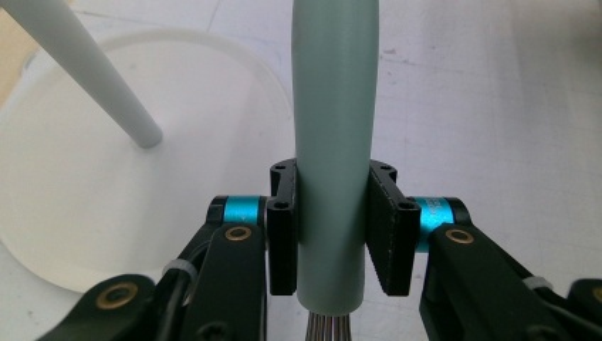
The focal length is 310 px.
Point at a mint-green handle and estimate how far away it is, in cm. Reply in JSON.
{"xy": [335, 24], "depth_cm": 7.3}
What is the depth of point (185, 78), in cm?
23.8
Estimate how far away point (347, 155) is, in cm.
8.3
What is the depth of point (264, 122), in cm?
22.6
